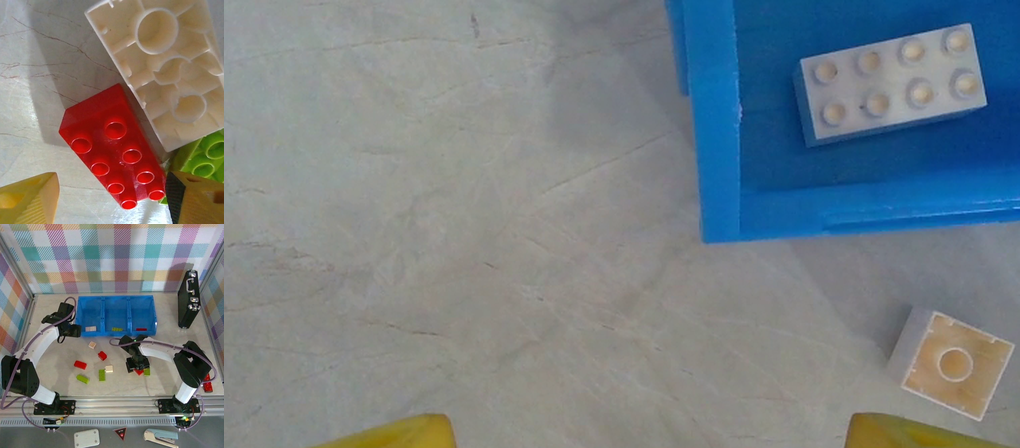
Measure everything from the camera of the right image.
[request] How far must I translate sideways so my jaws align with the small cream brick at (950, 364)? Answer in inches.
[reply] Best guess: 4.5 inches right.
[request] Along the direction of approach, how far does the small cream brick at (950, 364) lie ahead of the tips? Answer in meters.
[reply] Approx. 0.088 meters.
